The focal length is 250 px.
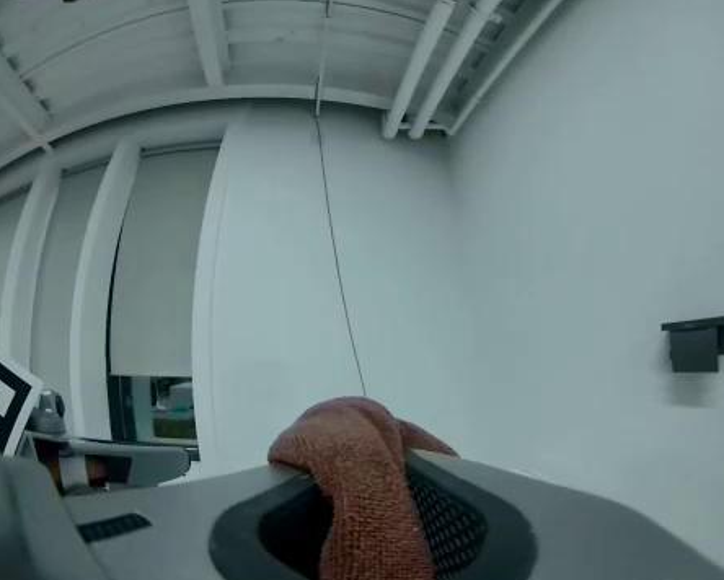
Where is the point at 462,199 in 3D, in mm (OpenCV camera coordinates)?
(668, -631, 1577)

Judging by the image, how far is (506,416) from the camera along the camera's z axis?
3.403 ft

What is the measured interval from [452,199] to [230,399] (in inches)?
72.65

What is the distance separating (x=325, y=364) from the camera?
121.6 cm

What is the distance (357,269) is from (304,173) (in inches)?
28.29

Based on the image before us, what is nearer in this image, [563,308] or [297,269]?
[563,308]

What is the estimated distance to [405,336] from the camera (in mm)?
1326

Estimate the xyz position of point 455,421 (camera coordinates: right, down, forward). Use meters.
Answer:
(0.542, 0.755, 1.234)

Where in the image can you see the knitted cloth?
(361, 540)

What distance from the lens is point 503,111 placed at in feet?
3.822

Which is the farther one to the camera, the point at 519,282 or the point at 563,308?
the point at 519,282

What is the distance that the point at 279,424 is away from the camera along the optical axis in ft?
3.588

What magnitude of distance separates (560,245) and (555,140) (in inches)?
19.14

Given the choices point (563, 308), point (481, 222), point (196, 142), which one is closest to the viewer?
point (563, 308)

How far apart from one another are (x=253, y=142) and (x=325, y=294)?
1164 millimetres

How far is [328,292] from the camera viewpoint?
1.322 m

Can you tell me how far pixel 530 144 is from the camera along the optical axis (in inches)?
38.89

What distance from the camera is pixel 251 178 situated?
4.694 ft
